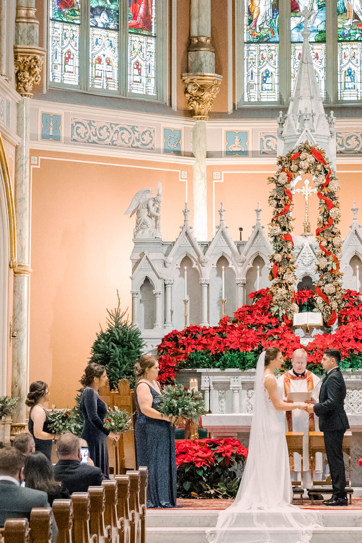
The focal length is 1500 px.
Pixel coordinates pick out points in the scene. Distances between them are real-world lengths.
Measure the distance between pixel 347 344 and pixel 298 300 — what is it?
185 cm

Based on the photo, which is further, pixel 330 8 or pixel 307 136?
pixel 330 8

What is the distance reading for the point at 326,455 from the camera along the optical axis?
15.8m

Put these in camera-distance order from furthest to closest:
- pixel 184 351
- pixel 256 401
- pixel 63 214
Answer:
pixel 63 214, pixel 184 351, pixel 256 401

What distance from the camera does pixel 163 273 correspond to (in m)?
22.7

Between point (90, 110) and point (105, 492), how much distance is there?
49.6 feet

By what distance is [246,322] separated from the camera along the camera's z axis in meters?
20.8

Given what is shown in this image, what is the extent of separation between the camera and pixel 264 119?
26222mm

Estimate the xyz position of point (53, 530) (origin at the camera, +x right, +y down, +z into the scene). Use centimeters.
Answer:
(-71, 144, 852)

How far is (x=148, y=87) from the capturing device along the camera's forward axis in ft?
85.4

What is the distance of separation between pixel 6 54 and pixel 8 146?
144 cm

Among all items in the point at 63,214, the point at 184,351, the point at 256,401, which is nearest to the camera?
the point at 256,401

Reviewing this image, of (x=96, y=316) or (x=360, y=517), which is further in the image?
(x=96, y=316)

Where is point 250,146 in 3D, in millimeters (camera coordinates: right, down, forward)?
(1223, -2189, 26131)

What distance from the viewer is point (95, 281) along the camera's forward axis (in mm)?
24652

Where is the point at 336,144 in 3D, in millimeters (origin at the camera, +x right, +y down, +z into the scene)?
(2454, -2007, 23526)

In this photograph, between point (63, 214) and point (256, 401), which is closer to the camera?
point (256, 401)

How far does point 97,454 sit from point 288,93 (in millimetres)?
13304

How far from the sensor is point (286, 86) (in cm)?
2648

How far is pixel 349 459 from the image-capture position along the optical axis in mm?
16888

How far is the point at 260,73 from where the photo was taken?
87.3 feet

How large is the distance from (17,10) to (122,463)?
27.8 feet

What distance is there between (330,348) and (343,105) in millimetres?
10766
